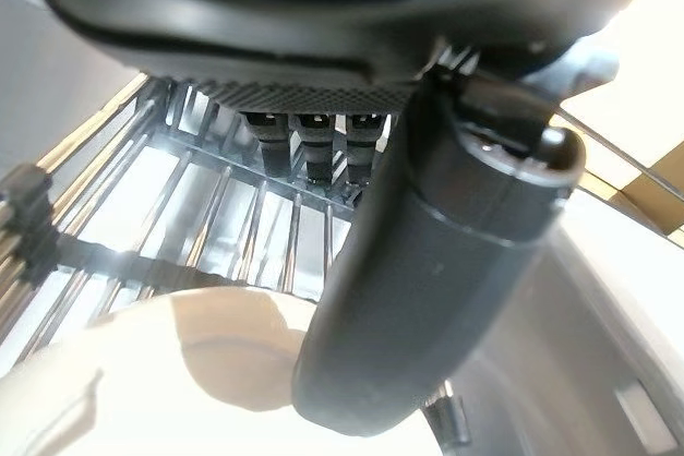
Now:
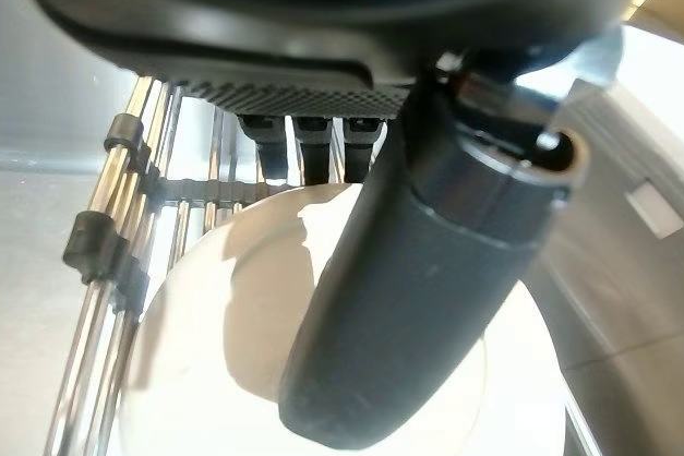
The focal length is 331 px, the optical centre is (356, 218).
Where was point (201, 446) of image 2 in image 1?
out of view
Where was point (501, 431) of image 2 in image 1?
out of view
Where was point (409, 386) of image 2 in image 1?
on the gripper
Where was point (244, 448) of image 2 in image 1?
out of view
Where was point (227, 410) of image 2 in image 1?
out of view
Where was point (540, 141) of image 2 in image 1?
on the gripper
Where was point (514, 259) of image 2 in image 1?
on the gripper
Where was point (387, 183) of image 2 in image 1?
on the gripper
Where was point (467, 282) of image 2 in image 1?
on the gripper
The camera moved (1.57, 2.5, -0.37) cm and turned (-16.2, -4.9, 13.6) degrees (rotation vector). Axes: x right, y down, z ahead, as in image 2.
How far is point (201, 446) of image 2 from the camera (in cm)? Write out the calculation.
Match in image 1: out of view, so can't triangulate
Depth by eye ≈ 12.0 cm
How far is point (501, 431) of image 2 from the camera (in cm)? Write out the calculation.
Match in image 1: out of view, so can't triangulate
Depth by eye ≈ 13.1 cm
